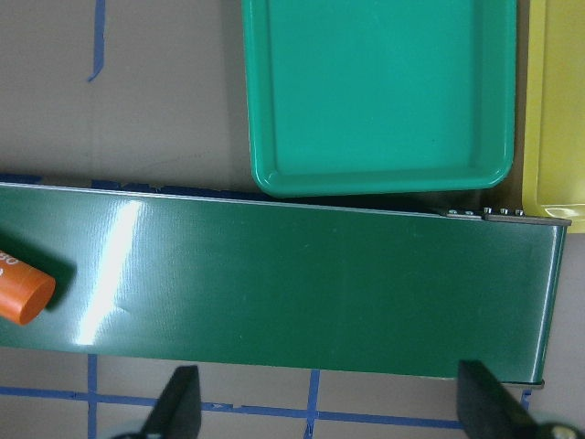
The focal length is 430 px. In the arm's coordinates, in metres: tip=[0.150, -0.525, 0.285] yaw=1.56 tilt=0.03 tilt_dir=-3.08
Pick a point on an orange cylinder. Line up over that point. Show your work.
Orange cylinder: at (27, 288)
Spot straight below the gripper: (309, 263)
Gap right in the picture ≈ -0.238 m
Gap up in the picture ≈ -0.011 m
Picture right, in the arm's axes = (cos(yaw), sin(yaw)) = (cos(1.56), sin(1.56)) = (0.011, 1.000)
Picture up, in the arm's axes = (-sin(yaw), cos(yaw)) = (-1.000, 0.011)
Move = gap right × picture right + gap up × picture up = -0.238 × (0.011, 1.000) + (-0.011) × (-1.000, 0.011) = (0.008, -0.238) m
New position = tip + move = (0.150, -0.525) + (0.008, -0.238) = (0.158, -0.763) m
Distance to move = √(0.008² + (-0.238)²) = 0.238 m
Lined up before moving (within 0.02 m)? 0.238 ≥ 0.02, so no
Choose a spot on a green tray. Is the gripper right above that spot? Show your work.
Green tray: at (377, 96)
Spot straight below the gripper: (309, 263)
Gap right in the picture ≈ 0.072 m
Gap up in the picture ≈ 0.156 m
Picture right, in the arm's axes = (cos(yaw), sin(yaw)) = (cos(1.56), sin(1.56)) = (0.011, 1.000)
Picture up, in the arm's axes = (-sin(yaw), cos(yaw)) = (-1.000, 0.011)
Move = gap right × picture right + gap up × picture up = 0.072 × (0.011, 1.000) + 0.156 × (-1.000, 0.011) = (-0.155, 0.074) m
New position = tip + move = (0.150, -0.525) + (-0.155, 0.074) = (-0.005, -0.451) m
Distance to move = √((-0.155)² + 0.074²) = 0.172 m
Lined up (within 0.02 m)? 0.172 ≥ 0.02, so no
